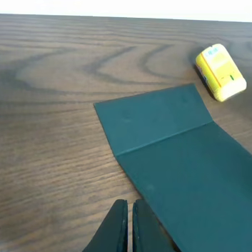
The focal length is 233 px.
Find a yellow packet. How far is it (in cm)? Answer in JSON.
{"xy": [220, 71], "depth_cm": 40.1}
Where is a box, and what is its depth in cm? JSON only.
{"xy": [198, 171], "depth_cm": 30.7}
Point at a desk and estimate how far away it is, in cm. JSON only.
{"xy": [6, 107], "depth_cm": 26.9}
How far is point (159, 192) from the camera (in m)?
0.272
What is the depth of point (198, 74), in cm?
44.1
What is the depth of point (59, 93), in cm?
30.5
